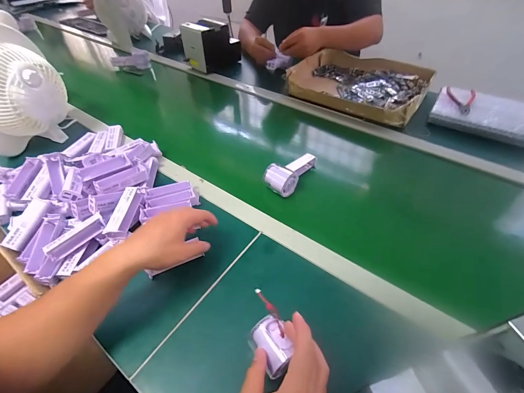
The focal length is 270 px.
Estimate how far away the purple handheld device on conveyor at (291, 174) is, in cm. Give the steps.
Edges: (308, 153), (275, 193)
True size ≈ 11.7 cm
Size in the image = sqrt((308 - 275)^2 + (193 - 153)^2) = 52 px
Depth = focal length * true size / size in the image = 270 * 11.7 / 52 = 60.8 cm
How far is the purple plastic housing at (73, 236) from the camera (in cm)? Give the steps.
Edges: (47, 256), (102, 219)
True size ≈ 11.5 cm
Size in the image = sqrt((102 - 47)^2 + (256 - 219)^2) = 66 px
Depth = focal length * true size / size in the image = 270 * 11.5 / 66 = 47.0 cm
